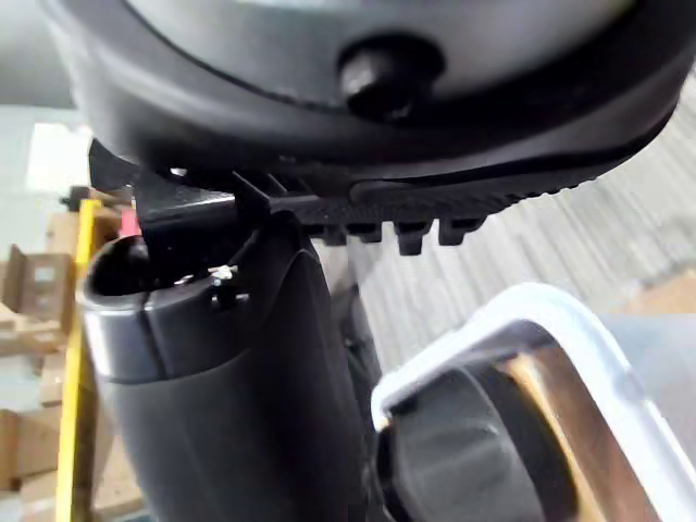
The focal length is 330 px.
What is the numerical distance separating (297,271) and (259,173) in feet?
0.074

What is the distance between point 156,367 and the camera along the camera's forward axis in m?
0.061

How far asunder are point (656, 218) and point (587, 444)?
1.865 feet

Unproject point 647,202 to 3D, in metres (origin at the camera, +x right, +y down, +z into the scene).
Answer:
(0.559, -0.120, 0.626)

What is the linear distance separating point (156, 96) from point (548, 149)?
0.214ft

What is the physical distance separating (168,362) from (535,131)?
0.076 meters

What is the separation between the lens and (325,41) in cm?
4.5

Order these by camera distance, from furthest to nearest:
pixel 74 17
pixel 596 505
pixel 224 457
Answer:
pixel 596 505 → pixel 224 457 → pixel 74 17

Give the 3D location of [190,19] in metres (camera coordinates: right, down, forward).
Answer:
(-0.022, -0.033, 0.044)

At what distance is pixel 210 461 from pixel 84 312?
37 mm

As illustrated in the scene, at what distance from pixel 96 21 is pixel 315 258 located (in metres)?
0.057

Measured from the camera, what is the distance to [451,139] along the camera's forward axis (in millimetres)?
56

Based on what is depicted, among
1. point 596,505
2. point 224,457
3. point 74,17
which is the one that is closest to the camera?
point 74,17

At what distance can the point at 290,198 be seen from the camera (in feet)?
0.240

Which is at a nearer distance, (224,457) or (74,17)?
(74,17)

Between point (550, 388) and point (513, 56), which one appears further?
point (550, 388)

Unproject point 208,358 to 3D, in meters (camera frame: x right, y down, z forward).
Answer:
(-0.026, 0.017, 0.060)

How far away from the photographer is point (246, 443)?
65 mm

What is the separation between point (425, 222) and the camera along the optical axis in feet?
0.296

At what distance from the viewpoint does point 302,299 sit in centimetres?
7.4

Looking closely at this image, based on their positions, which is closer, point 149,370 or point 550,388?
point 149,370

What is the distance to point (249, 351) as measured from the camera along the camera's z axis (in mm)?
63

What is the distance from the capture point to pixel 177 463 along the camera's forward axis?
0.220ft
